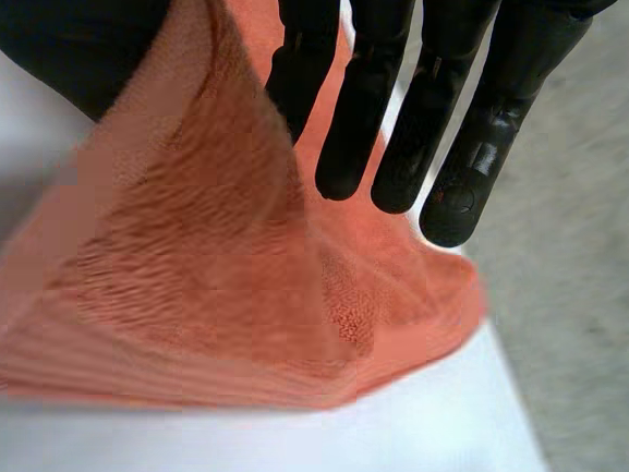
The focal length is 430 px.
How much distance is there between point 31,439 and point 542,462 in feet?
1.87

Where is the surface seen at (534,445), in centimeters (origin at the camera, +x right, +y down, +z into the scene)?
(26.5, 25.2, 51.2)

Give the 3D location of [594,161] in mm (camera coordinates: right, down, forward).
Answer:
(309, -82, 467)

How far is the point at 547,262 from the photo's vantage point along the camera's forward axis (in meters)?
0.50

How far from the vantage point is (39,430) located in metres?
0.12

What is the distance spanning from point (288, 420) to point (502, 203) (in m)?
0.42

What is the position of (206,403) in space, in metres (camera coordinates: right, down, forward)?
(-0.042, 0.065, 0.167)

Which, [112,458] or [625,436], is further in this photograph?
[625,436]

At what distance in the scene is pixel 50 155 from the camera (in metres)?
0.15

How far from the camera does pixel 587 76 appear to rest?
464 millimetres

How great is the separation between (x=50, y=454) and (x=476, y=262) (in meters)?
0.51

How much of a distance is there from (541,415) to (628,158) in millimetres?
314

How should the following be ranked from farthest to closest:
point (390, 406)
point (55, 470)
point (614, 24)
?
point (614, 24) → point (390, 406) → point (55, 470)

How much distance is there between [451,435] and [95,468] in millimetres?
278

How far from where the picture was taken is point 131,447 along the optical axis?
0.460 feet

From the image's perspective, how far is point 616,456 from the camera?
47.7cm

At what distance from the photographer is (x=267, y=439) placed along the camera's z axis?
0.19 meters

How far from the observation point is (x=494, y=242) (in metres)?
0.53

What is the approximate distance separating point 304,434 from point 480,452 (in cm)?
23.3

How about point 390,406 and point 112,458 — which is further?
point 390,406

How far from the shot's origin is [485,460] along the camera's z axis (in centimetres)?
36.7

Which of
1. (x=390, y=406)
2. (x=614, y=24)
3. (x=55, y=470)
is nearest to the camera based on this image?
(x=55, y=470)

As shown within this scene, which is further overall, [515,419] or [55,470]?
[515,419]
